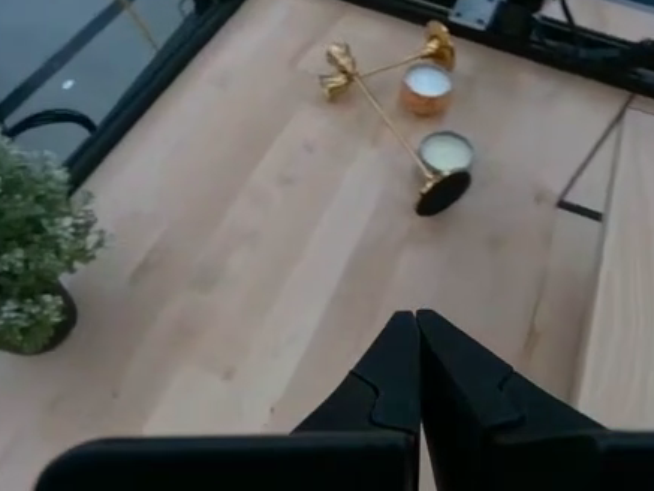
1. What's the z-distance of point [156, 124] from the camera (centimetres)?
58.3 centimetres
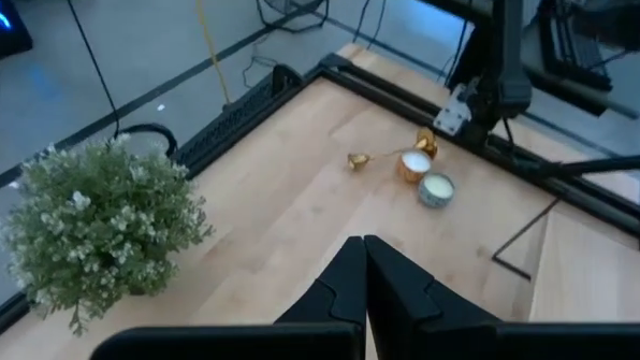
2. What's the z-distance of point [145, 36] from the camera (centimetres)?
224.8 centimetres
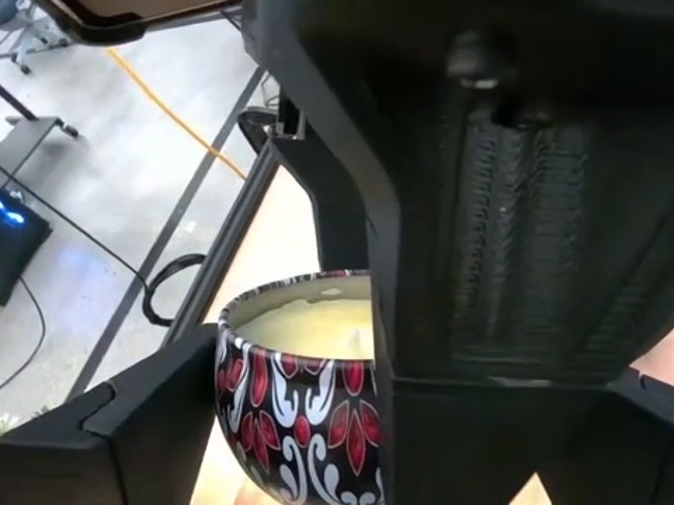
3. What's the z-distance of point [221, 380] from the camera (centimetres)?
8.6 centimetres
